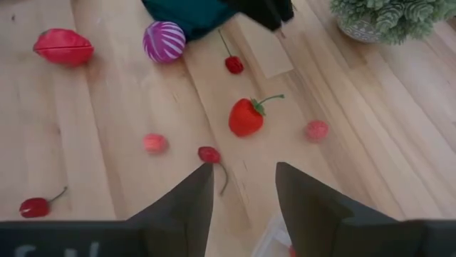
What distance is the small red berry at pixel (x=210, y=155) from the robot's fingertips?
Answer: roughly 156 mm
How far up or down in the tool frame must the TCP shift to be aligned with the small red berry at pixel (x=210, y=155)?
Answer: down by 63 mm
